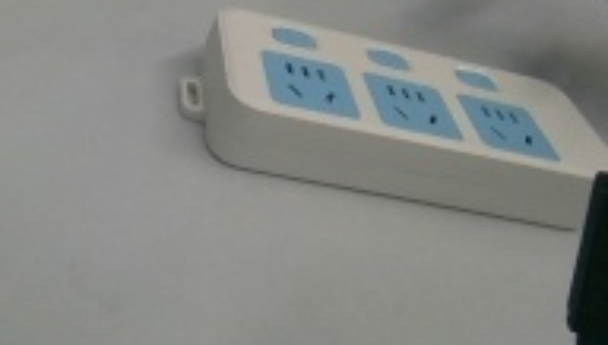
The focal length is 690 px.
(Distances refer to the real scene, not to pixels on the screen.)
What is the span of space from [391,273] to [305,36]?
10.4cm

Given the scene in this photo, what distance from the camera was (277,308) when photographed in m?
0.213

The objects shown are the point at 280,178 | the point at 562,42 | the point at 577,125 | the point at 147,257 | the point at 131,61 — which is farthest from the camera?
the point at 562,42

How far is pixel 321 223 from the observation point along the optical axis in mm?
251

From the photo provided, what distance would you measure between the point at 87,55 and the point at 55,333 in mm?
134

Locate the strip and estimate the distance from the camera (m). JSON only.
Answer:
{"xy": [397, 121], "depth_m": 0.262}

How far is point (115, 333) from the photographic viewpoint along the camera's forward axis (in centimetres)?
18.3

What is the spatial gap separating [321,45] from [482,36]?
0.183m

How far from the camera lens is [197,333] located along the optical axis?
195mm

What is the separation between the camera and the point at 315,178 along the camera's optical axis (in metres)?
0.262

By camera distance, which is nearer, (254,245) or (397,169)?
(254,245)

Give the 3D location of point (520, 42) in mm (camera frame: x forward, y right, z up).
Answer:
(449, 129, 80)

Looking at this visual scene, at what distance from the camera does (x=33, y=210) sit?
7.97 inches

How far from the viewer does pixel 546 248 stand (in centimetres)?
29.1

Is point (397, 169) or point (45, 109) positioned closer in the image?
point (45, 109)

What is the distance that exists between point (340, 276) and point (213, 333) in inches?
2.13

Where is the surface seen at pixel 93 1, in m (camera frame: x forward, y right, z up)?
(0.305, -0.097, 0.079)

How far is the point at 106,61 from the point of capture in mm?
274
